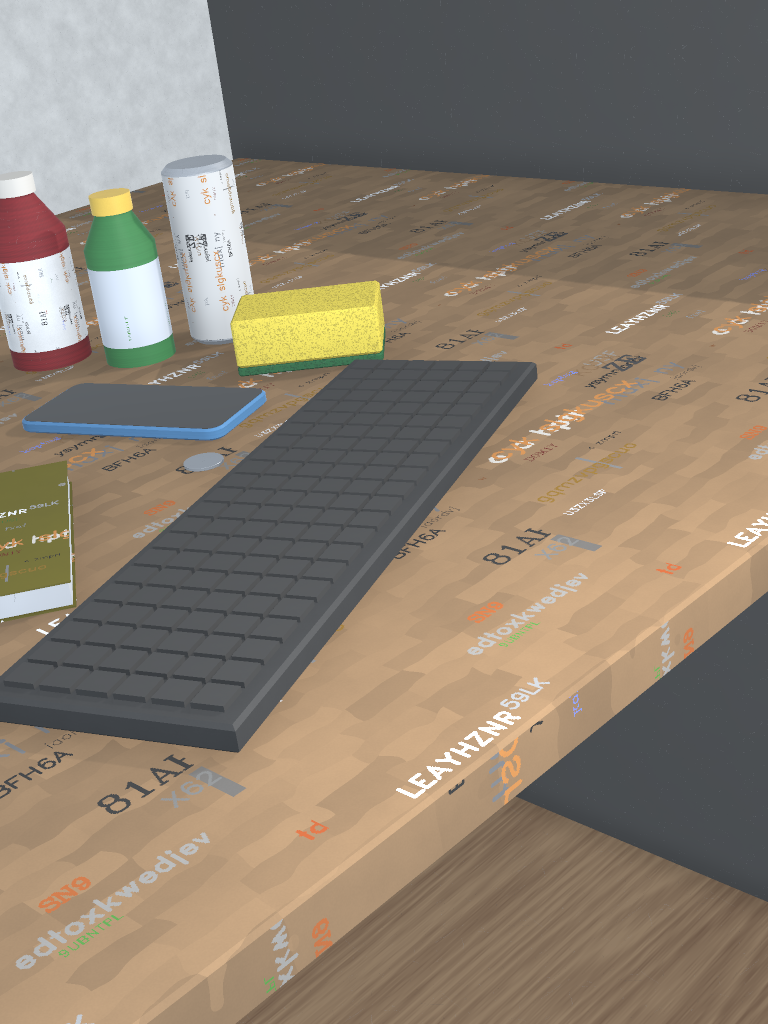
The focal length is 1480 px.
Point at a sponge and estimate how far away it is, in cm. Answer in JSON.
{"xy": [308, 328], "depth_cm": 103.0}
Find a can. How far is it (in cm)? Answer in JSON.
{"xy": [208, 243], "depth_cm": 108.6}
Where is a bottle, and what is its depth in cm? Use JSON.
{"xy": [126, 284], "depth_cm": 107.0}
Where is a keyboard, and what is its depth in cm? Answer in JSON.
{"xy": [265, 560], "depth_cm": 73.3}
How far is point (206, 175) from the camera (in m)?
1.067
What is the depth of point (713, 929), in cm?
164.5
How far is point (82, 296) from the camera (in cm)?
130.0
